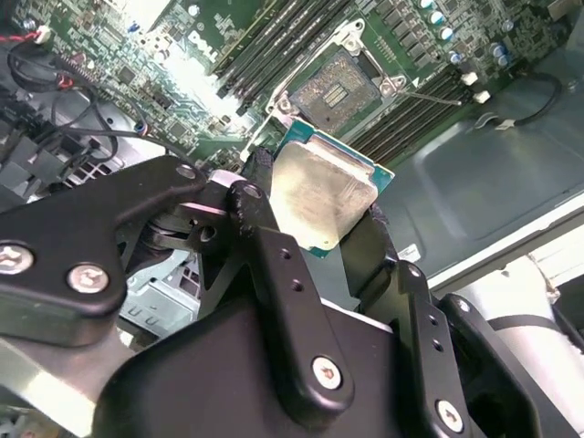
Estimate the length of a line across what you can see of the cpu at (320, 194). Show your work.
Physical size ≈ 4.2 cm
Edge pixels: (273, 165), (360, 218)
Size in pixels = √((360 − 273)² + (218 − 165)²) = 102 px
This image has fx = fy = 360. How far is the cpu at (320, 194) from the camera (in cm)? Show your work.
Distance = focal length × physical size / size in pixels = 360 × 4.2 / 102 = 14.8 cm
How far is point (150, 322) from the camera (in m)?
0.352
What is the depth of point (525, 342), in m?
0.333
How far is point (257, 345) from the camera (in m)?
0.069
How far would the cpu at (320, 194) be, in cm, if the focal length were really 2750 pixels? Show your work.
Distance = focal length × physical size / size in pixels = 2750 × 4.2 / 102 = 113.2 cm
